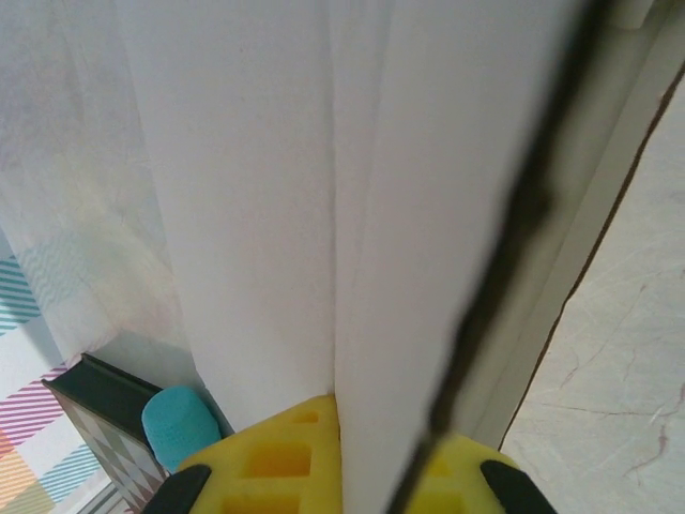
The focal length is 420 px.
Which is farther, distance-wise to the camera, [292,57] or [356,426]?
[292,57]

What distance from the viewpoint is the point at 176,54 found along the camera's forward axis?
6.36 inches

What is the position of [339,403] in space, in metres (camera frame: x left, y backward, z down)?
(0.000, -0.085, 0.029)

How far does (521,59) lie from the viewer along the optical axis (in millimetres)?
102

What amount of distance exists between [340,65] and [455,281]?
75mm

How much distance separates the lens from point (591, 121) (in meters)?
0.106

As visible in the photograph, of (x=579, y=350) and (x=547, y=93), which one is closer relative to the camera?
(x=547, y=93)

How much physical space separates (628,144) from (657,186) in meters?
0.012

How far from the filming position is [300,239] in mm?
171

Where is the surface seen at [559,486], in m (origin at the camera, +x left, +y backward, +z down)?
(-0.086, -0.162, 0.089)

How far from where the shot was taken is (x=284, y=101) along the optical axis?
0.145m

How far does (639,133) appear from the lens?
0.317 ft

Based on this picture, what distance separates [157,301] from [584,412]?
24.4 centimetres

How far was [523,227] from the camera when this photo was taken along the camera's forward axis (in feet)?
0.404

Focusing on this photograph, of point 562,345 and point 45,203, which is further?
point 45,203

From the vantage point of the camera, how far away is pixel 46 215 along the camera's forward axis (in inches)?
12.10

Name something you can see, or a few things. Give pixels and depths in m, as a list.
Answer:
- box (269, 193): 0.171 m

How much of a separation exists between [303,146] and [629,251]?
10.4cm
